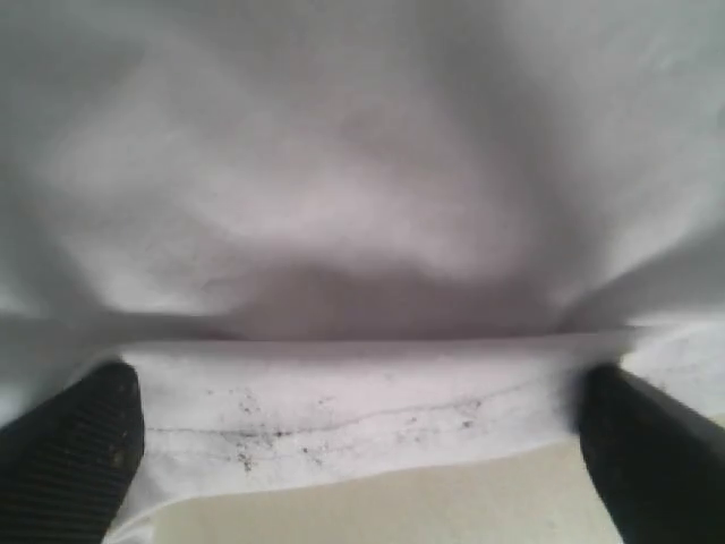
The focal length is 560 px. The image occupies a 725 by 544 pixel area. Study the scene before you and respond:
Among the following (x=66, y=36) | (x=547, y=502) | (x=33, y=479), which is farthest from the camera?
(x=547, y=502)

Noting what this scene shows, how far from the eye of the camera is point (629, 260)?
0.381 feet

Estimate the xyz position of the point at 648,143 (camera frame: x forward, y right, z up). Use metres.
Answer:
(0.114, 0.058, 0.021)

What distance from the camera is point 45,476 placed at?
8.6 cm

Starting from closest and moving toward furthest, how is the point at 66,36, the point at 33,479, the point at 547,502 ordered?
the point at 33,479
the point at 66,36
the point at 547,502

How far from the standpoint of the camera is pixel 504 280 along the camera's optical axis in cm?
11.7

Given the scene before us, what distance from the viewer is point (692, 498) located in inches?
3.36

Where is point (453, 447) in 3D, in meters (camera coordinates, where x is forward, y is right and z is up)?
(0.125, 0.021, -0.044)

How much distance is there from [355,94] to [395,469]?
83 mm

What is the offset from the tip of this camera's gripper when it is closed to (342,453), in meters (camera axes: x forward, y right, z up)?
(0.005, -0.006, -0.012)

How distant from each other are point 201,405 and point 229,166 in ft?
0.169

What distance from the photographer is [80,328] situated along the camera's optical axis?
116 millimetres

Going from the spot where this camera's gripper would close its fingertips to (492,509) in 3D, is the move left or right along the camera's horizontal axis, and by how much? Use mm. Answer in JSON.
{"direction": "right", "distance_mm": 29}

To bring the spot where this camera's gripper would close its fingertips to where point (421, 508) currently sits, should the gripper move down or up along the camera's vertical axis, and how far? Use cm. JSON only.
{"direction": "down", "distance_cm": 2.6}

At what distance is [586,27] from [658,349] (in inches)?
2.63

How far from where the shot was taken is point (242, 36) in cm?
10.7

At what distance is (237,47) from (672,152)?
89 millimetres

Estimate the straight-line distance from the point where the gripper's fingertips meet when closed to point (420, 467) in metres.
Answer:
0.021

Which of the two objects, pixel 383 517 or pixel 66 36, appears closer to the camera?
pixel 66 36

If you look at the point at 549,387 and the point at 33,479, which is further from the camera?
the point at 549,387

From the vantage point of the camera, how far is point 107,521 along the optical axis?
10.5cm

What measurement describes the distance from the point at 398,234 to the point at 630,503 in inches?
2.58

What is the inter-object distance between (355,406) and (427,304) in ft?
0.089

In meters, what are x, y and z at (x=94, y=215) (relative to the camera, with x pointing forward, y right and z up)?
(0.111, -0.052, 0.007)

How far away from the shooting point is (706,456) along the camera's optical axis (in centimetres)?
8.3

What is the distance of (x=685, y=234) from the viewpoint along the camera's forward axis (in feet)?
0.377

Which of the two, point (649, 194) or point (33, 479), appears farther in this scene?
point (649, 194)
